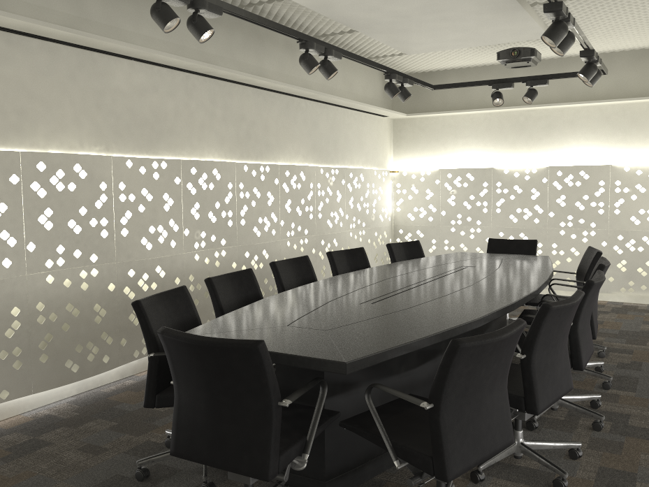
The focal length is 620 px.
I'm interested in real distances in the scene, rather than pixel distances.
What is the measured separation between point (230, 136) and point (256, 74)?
63 centimetres

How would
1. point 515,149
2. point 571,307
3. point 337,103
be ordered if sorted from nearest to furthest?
point 571,307 < point 337,103 < point 515,149

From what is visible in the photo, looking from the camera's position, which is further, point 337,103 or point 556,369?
point 337,103

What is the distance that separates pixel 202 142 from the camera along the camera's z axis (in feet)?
15.0

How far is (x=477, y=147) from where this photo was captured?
697 centimetres

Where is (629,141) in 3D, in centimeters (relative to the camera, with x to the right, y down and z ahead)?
(308, -103, 618)

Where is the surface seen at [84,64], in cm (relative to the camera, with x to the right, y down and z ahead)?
(-141, -105, 366)

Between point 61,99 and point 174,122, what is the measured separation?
896 millimetres

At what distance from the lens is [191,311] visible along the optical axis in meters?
2.88

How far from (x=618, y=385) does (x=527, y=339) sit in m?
1.70

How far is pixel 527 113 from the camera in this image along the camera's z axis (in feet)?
21.9

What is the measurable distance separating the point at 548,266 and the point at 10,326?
3.30 metres

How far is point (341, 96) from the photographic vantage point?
20.8 ft

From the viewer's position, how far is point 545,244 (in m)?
6.54

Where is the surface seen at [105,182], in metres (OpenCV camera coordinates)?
(-1.31, -0.37, 3.74)

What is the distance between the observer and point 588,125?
6364 millimetres

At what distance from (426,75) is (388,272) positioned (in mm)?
3917

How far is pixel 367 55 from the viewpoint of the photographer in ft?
19.8

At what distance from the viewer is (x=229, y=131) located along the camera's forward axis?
482cm

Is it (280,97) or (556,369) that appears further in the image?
(280,97)

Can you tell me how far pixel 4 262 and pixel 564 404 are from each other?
3013 millimetres

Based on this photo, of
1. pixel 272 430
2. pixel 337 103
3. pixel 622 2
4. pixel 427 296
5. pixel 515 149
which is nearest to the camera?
pixel 272 430
